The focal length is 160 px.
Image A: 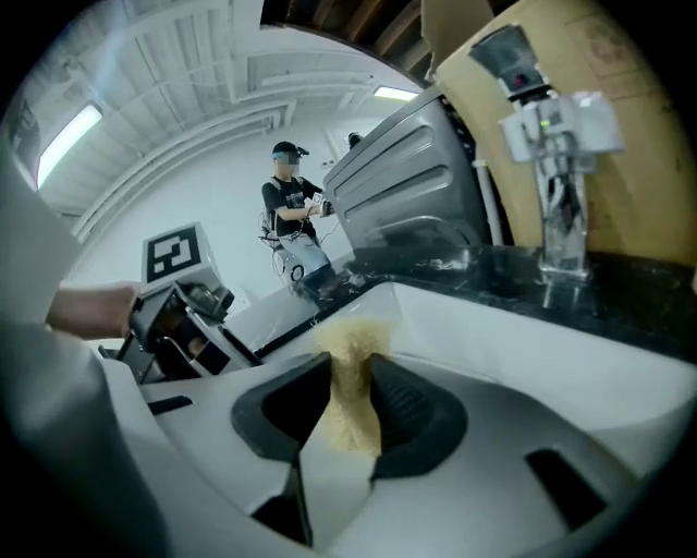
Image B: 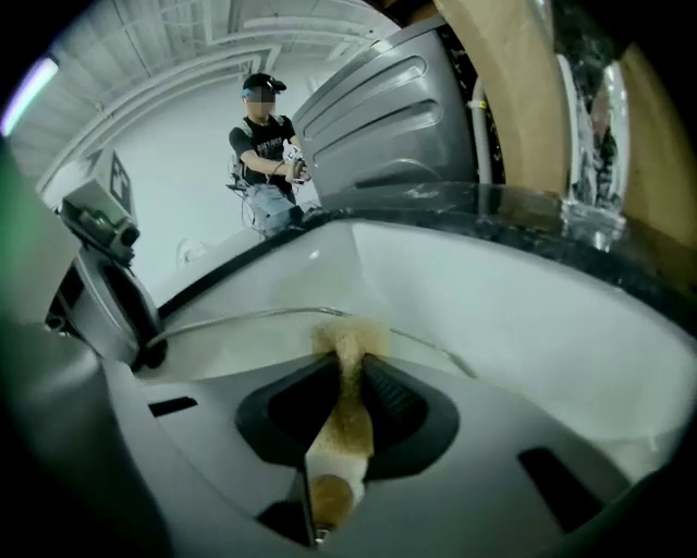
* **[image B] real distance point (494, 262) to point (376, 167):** 14.8 in
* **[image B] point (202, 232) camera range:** 58.5 in
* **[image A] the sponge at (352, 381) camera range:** 3.9 in
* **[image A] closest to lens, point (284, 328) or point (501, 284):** Point (501, 284)
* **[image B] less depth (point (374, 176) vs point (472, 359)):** Point (472, 359)
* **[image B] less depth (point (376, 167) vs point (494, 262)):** Point (494, 262)
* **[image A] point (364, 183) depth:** 18.6 in
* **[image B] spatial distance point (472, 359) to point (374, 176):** 16.4 in
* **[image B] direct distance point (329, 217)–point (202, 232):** 85.0 in
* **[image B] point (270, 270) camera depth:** 6.5 in
